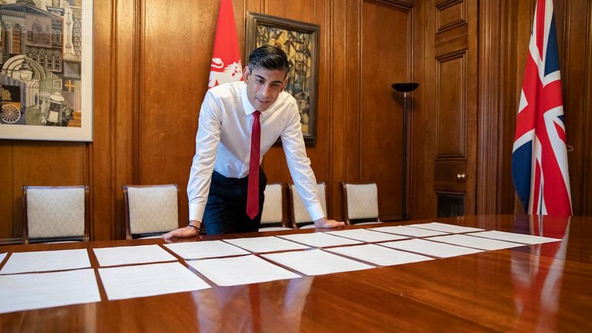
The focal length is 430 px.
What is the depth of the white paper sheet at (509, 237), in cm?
176.5
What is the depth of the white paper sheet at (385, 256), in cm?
138.3
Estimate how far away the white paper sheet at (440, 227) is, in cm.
208.0
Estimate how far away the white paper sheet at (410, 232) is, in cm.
195.5
